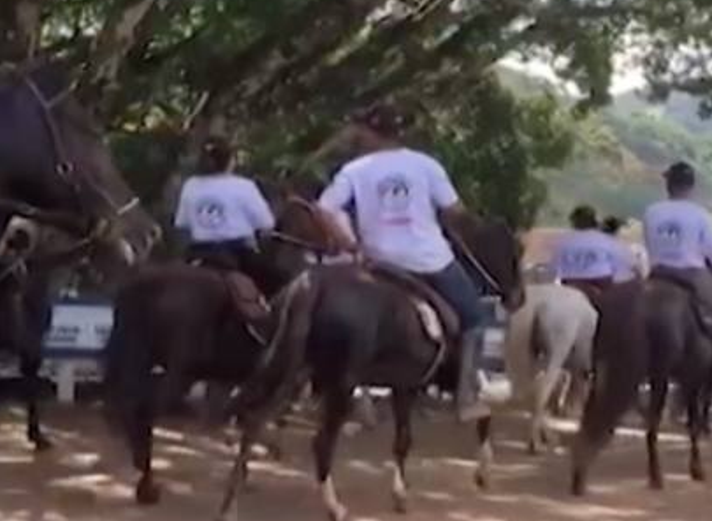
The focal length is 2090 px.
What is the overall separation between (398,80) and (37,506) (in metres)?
11.4

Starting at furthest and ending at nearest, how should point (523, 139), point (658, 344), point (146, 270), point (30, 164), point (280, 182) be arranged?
1. point (523, 139)
2. point (280, 182)
3. point (658, 344)
4. point (146, 270)
5. point (30, 164)

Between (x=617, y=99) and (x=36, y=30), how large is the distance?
13.5 m

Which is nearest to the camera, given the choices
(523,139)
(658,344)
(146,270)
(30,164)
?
(30,164)

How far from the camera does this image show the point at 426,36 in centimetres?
2338

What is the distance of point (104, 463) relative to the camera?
15477 millimetres

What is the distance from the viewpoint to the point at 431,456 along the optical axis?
16.9 m

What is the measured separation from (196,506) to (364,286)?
2.04m

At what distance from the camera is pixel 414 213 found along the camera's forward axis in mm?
12789

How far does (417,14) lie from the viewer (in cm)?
2237

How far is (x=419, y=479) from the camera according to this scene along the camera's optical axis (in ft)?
49.7

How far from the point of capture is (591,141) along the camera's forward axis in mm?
38782

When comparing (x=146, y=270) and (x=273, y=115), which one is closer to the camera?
(x=146, y=270)

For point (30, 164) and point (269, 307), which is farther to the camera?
point (269, 307)

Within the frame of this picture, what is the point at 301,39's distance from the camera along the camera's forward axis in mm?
20086

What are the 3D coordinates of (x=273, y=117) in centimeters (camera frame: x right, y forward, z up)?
(-84, 2132, 146)

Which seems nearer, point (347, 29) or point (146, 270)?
point (146, 270)

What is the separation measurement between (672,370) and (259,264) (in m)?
3.23

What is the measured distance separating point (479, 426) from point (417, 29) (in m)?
8.45

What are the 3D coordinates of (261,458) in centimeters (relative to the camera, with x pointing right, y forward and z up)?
(-73, 1612, -153)

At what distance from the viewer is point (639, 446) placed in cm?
1862

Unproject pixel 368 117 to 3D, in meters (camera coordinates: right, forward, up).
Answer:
(0.08, 12.91, 0.88)

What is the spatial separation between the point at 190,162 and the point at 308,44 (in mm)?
1737
